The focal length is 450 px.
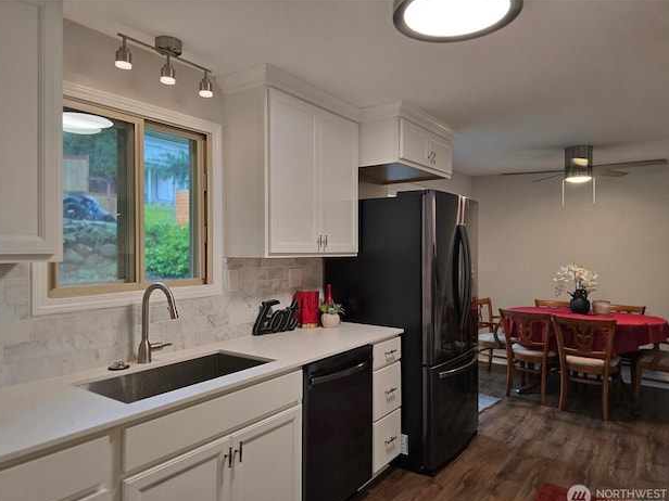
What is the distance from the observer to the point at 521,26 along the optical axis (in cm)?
193

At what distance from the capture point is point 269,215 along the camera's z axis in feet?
8.00

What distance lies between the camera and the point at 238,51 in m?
2.17

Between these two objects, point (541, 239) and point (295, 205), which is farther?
point (541, 239)

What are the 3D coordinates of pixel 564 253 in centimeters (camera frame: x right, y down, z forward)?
(281, 3, 557)

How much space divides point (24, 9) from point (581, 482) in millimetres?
3557

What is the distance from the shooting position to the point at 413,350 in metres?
2.87

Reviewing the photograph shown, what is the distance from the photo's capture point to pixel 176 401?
157 centimetres

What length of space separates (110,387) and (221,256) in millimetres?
913

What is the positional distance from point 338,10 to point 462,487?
2.63 meters

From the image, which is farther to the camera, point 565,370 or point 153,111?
point 565,370

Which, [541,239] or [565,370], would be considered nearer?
[565,370]

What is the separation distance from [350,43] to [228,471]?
75.1 inches

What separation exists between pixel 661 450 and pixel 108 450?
3.54 m

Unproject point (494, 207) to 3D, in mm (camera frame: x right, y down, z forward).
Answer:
(2130, -570, 6054)

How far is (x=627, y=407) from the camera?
404 centimetres

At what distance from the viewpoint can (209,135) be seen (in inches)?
100

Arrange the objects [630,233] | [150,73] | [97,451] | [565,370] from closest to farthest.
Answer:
[97,451]
[150,73]
[565,370]
[630,233]

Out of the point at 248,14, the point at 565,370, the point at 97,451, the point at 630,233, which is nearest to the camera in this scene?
the point at 97,451

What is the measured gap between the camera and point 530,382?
15.7ft

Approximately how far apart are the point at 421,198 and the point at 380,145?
504mm

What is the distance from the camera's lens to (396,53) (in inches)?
86.7

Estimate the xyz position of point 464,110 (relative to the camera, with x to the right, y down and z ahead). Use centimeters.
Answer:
(88, -96, 311)
